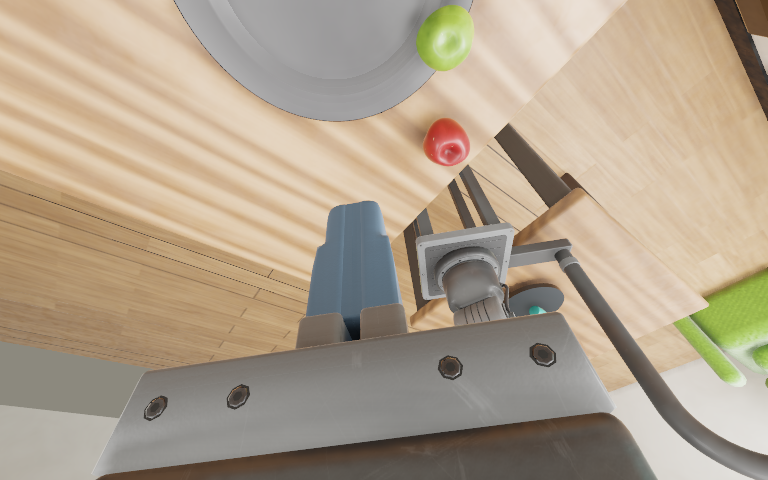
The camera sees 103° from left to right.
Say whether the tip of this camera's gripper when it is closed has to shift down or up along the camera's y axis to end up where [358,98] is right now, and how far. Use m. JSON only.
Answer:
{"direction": "up", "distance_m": 0.181}

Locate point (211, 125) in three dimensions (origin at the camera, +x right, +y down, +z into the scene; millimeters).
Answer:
(-235, -156, 415)

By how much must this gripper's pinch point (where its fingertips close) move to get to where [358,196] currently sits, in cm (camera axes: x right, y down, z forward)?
(-3.4, -7.2, 38.0)

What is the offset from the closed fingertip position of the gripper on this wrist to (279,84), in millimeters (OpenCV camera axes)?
(-119, -190, 244)

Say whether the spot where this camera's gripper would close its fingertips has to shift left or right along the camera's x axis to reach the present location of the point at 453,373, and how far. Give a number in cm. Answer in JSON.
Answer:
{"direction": "right", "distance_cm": 2.2}

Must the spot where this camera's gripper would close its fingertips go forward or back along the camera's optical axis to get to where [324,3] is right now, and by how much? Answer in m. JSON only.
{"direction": "forward", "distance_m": 0.200}

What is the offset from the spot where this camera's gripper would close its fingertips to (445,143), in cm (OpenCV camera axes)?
(8.8, -12.2, 25.9)

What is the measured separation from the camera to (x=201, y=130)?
1.375ft

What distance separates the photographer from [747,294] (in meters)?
2.253

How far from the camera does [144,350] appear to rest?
2459 mm

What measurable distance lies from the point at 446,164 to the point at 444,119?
5.8 centimetres

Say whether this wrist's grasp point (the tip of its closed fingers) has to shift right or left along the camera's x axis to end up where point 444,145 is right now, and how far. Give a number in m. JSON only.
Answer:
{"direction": "right", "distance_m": 0.087}

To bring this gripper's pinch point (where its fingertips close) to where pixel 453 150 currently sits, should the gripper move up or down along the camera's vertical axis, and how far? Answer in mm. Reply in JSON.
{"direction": "up", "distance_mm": 117}

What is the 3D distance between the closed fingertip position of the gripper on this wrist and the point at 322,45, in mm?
327

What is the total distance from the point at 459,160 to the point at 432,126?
0.057 meters

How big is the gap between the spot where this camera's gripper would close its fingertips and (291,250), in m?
0.484

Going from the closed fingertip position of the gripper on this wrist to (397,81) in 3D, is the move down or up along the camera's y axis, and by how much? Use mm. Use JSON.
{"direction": "up", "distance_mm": 197}

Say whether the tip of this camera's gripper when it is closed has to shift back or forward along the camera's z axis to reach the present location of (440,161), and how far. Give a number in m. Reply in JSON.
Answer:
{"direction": "forward", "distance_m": 0.277}

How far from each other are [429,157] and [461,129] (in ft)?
0.175

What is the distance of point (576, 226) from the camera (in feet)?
2.337
